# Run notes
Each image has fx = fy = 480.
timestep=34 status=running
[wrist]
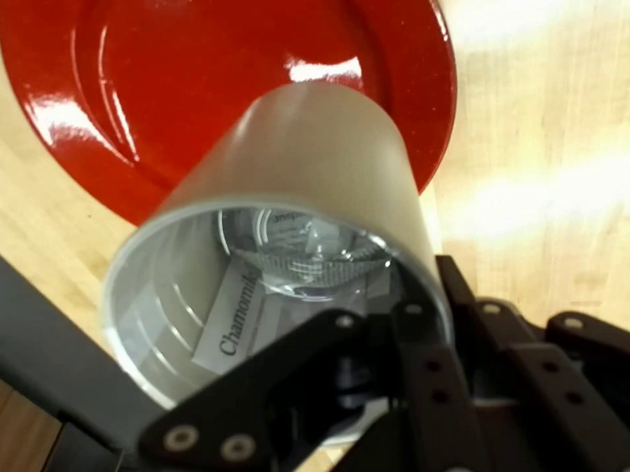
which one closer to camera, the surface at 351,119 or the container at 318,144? It looks like the container at 318,144 is nearer.
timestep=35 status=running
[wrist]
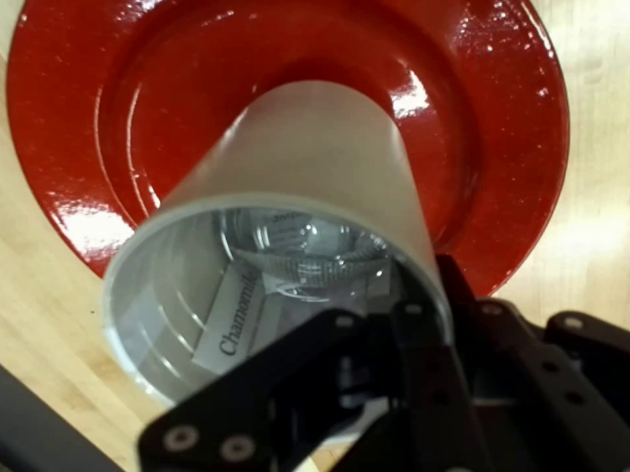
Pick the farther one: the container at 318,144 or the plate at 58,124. The plate is deeper.
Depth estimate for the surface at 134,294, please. The surface at 134,294 sits about 156 millimeters away.
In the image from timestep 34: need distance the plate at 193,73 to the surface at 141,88 It comes to 34 millimeters.
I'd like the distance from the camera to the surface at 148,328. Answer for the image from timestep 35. 164 millimeters or so.
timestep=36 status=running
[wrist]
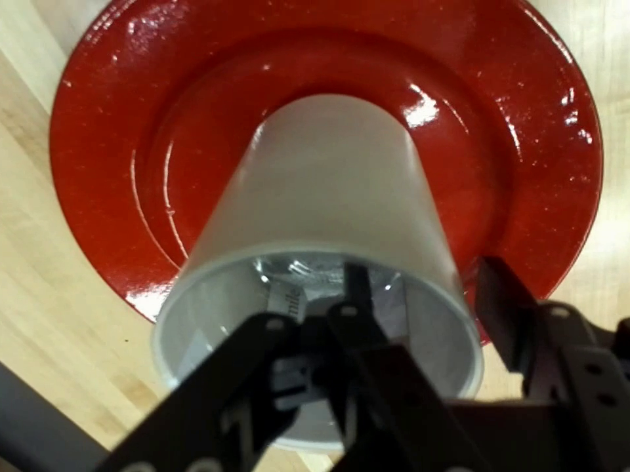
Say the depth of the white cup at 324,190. It's about 154 millimeters away.
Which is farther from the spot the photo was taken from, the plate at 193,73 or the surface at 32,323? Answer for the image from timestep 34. Farther: the surface at 32,323
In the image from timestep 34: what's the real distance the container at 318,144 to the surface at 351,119 About 32 millimeters apart.
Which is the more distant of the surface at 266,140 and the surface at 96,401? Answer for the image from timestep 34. I'd go with the surface at 96,401.
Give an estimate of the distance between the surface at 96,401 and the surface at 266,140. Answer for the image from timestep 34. Roughly 3302 millimeters in a straight line.
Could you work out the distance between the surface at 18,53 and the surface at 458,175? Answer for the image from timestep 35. Roughly 201 millimeters in a straight line.
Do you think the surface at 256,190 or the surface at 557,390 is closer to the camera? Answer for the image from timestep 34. Closer: the surface at 557,390
